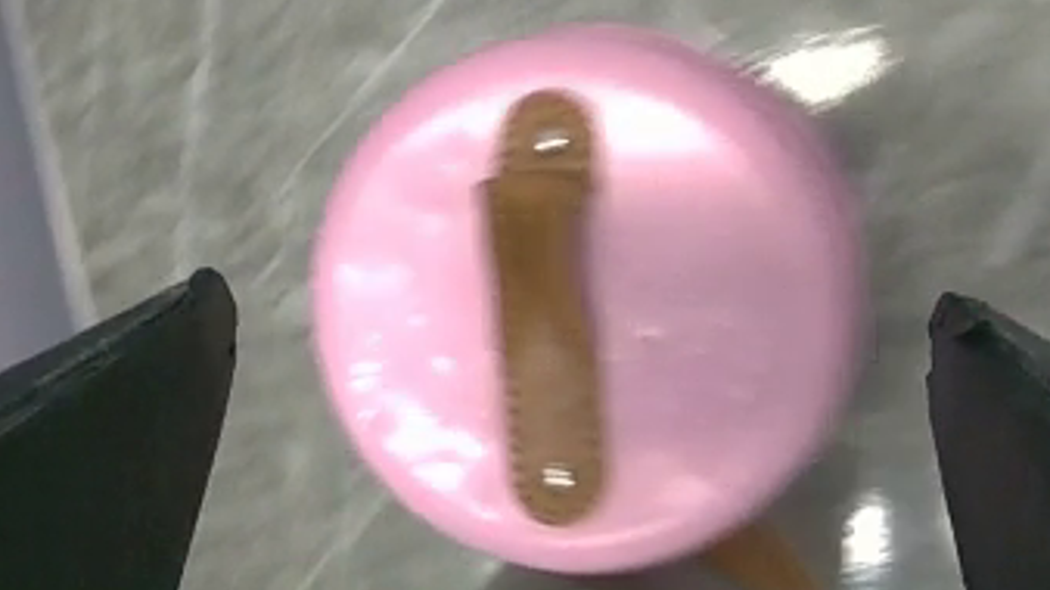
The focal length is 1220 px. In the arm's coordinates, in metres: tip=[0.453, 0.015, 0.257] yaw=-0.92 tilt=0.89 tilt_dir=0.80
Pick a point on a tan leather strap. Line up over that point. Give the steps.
Tan leather strap: at (538, 197)
Where the gripper would land: (677, 266)
Gap right in the image ≈ -0.025 m
Gap up in the image ≈ 0.012 m
Image right, in the arm's axes = (cos(yaw), sin(yaw)) = (cos(-0.92), sin(-0.92)) = (0.606, -0.796)
Image up, in the arm's axes = (-sin(yaw), cos(yaw)) = (0.796, 0.606)
Move = gap right × image right + gap up × image up = -0.025 × (0.606, -0.796) + 0.012 × (0.796, 0.606) = (-0.006, 0.027) m
Target = tip + move = (0.453, 0.015) + (-0.006, 0.027) = (0.447, 0.042) m
Length of the move = √((-0.006)² + 0.027²) = 0.028 m
Lined up already (within 0.02 m)? 0.028 ≥ 0.02, so no
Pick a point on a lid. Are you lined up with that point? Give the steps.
Lid: at (591, 281)
Where the gripper would land: (677, 266)
Gap right in the image ≈ -0.016 m
Gap up in the image ≈ -0.003 m
Image right, in the arm's axes = (cos(yaw), sin(yaw)) = (cos(-0.92), sin(-0.92)) = (0.606, -0.796)
Image up, in the arm's axes = (-sin(yaw), cos(yaw)) = (0.796, 0.606)
Move = gap right × image right + gap up × image up = -0.016 × (0.606, -0.796) + (-0.003) × (0.796, 0.606) = (-0.012, 0.011) m
Target = tip + move = (0.453, 0.015) + (-0.012, 0.011) = (0.441, 0.026) m
Length of the move = √((-0.012)² + 0.011²) = 0.016 m
Lined up (within 0.02 m)? 0.016 < 0.02, so yes
